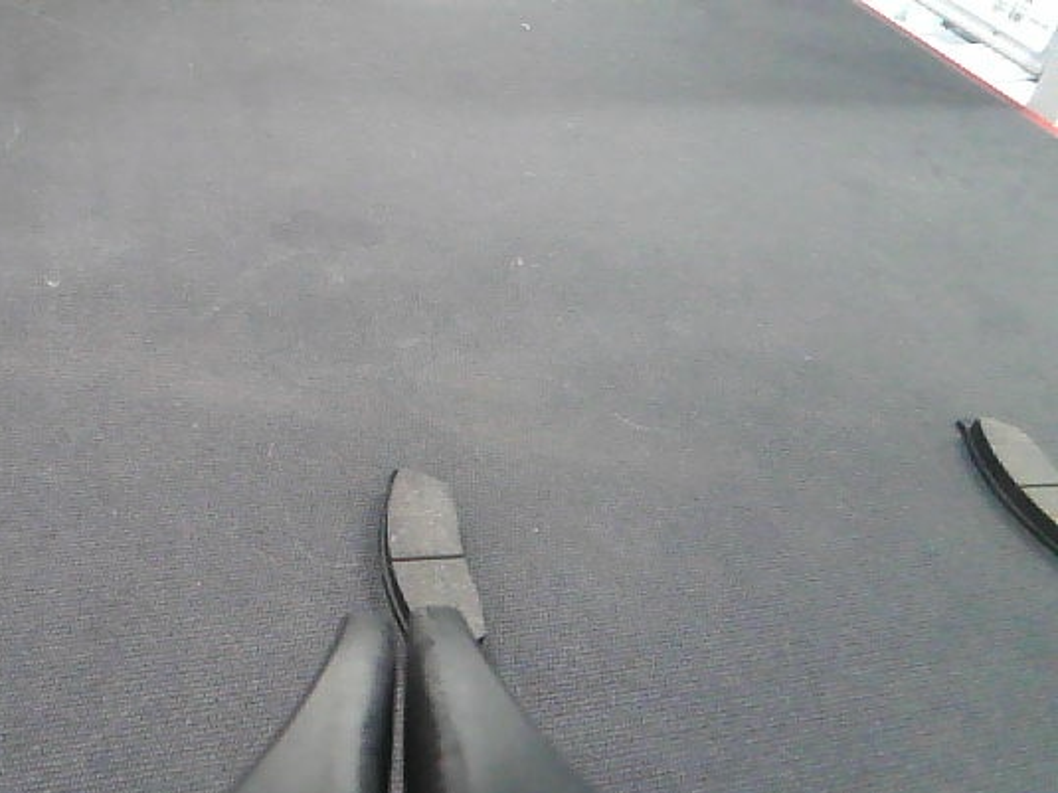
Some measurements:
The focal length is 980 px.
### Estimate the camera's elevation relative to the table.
Approximately 321 millimetres.

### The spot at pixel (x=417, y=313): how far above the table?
Approximately 0 millimetres.

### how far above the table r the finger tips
Approximately 219 millimetres.

